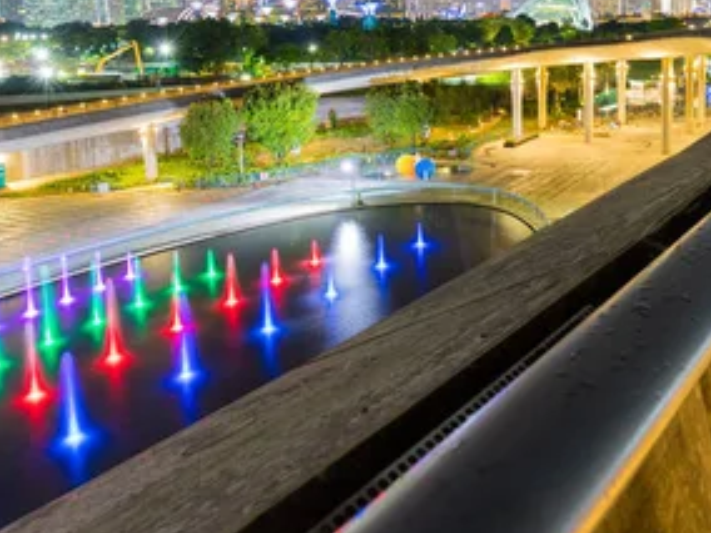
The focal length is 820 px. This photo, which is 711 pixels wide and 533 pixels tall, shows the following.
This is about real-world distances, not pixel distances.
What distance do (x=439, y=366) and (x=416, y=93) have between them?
53.7 metres

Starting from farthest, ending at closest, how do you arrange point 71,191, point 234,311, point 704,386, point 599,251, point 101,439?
point 71,191 > point 234,311 > point 101,439 > point 599,251 > point 704,386

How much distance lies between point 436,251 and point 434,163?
653 inches

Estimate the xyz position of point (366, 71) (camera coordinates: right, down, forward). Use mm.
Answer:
(784, -12695, 52736)

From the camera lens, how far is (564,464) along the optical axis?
1.00m

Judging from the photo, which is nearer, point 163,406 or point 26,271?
point 163,406

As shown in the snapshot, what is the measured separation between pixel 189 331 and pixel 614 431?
23361 millimetres

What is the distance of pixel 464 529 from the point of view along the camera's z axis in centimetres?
90

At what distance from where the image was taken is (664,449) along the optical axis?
1.75m

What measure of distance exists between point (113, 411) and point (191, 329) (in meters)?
4.85

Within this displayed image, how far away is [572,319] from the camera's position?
205cm

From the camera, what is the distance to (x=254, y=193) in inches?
1629

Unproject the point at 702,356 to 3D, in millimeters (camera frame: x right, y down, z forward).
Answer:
(562, 149, 1272)

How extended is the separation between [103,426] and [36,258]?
13.6 m

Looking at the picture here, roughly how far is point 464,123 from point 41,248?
44940 mm

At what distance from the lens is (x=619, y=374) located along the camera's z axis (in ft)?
3.89

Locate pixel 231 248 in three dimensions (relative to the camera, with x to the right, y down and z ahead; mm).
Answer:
(-4530, -752, 32362)

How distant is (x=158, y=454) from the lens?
264 cm

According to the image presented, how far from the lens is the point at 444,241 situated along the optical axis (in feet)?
106

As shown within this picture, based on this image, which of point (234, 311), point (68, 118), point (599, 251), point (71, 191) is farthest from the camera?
point (71, 191)

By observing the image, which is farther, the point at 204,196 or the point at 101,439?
the point at 204,196

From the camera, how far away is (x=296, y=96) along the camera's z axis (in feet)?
156
